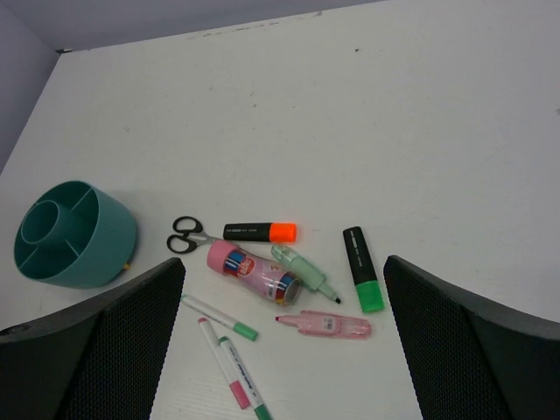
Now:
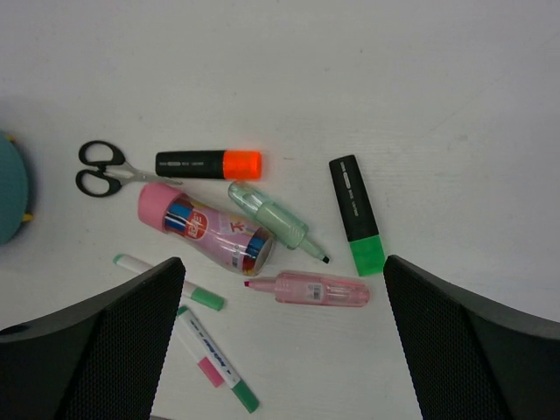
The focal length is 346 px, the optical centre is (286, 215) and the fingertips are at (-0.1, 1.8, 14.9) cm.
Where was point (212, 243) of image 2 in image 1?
[255, 278]
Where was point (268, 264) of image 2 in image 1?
[294, 305]
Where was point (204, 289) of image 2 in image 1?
[243, 323]
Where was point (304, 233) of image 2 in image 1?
[323, 279]
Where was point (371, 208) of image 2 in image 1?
[371, 262]
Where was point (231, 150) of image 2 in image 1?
[276, 222]
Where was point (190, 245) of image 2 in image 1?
[240, 284]
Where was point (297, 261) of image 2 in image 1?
[316, 303]
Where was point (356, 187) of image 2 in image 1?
[361, 247]
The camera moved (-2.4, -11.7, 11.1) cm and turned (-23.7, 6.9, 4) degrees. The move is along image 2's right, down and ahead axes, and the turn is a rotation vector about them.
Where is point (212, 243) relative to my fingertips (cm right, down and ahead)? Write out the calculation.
In image 1: (255, 278)
Lens distortion: small
Corrected for the turn = (255, 278) rotated by (23.7, -6.9, -4) degrees = (211, 136)
Disparity in y = 136 - 243 = -107 px
Pixels from centre = 136 - 215 = -79 px
Depth = (focal length * move down - pixels from centre * move ahead) / disparity = (346 * (-11.7) - (-79) * 11.1) / (-107) = (-4048.2 - (-876.9)) / (-107) = -3171.3 / (-107) = 29.6 cm
Right of the camera = (x - centre x) * depth / focal length = (212 - 286) * 29.6 / 346 = -6.3 cm
Down from the camera = (y - centre y) * depth / focal length = (243 - 215) * 29.6 / 346 = 2.4 cm
Offset = (right, down, depth) - fingertips = (-6.3, 2.4, 29.6) - (-0.1, 1.8, 14.9) = (-6.2, 0.6, 14.7) cm
Would the fingertips close on that exact spot? no
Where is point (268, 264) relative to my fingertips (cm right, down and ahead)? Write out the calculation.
In image 1: (294, 305)
Lens distortion: small
Corrected for the turn = (294, 305) rotated by (23.7, -6.9, -4) degrees = (253, 160)
Disparity in y = 160 - 264 = -104 px
Pixels from centre = 160 - 215 = -55 px
Depth = (focal length * move down - pixels from centre * move ahead) / disparity = (346 * (-11.7) - (-55) * 11.1) / (-104) = (-4048.2 - (-610.5)) / (-104) = -3437.7 / (-104) = 33.1 cm
Right of the camera = (x - centre x) * depth / focal length = (268 - 286) * 33.1 / 346 = -1.7 cm
Down from the camera = (y - centre y) * depth / focal length = (264 - 215) * 33.1 / 346 = 4.7 cm
Offset = (right, down, depth) - fingertips = (-1.7, 4.7, 33.1) - (-0.1, 1.8, 14.9) = (-1.6, 2.9, 18.2) cm
Would the fingertips close on that exact spot? no
